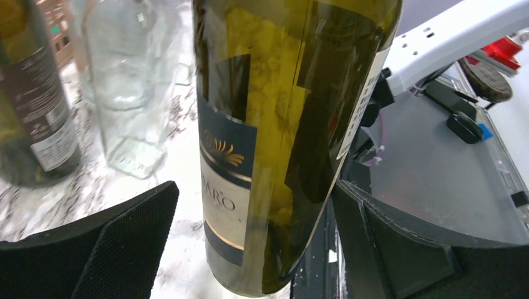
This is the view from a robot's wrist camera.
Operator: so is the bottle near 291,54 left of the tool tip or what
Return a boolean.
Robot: False
